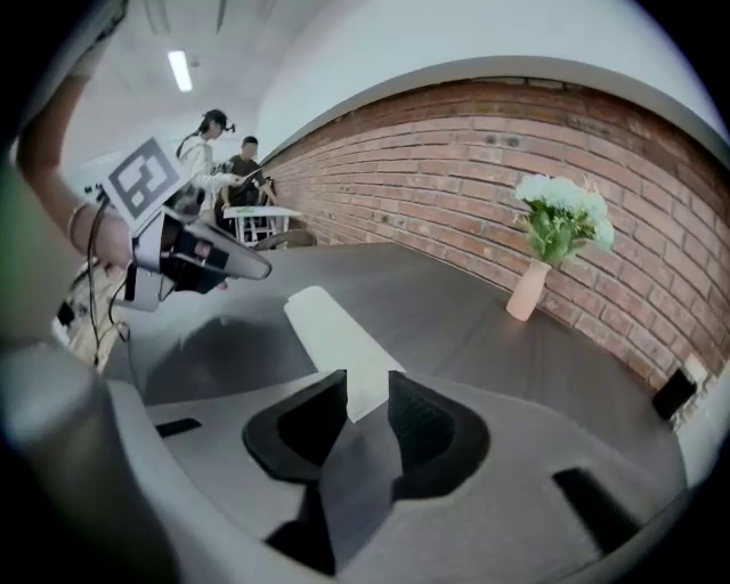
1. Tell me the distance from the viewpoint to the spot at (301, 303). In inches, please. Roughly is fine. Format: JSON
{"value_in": 8}
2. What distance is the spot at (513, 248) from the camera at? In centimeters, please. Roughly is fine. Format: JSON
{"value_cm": 41}
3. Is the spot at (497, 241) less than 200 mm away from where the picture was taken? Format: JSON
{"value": false}
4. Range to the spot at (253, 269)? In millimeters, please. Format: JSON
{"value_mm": 180}
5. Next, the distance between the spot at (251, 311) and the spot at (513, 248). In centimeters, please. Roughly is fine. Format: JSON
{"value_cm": 65}
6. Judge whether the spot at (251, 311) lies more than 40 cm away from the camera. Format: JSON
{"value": false}
